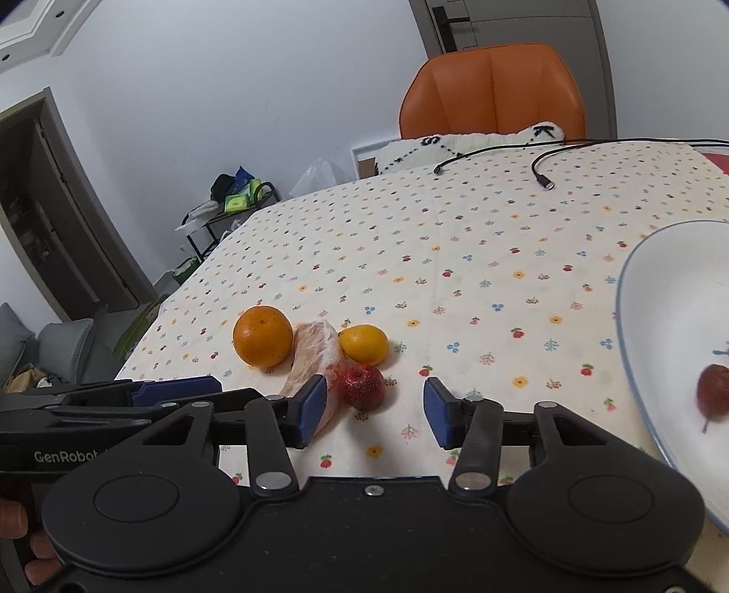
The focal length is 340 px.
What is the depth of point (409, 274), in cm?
25.7
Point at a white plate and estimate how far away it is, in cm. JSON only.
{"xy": [664, 262], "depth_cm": 14.2}
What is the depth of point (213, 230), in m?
1.961
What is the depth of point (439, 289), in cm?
23.4
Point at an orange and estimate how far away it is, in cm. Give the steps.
Position in the image: (262, 332)
Opposite edges: (253, 366), (272, 307)
Apparent span = √((272 - 253)² + (366 - 307)²) = 62 px
Physical span ≈ 4.1 cm
Distance from the camera = focal length × physical span / apparent span = 340 × 4.1 / 62 = 22.5 cm
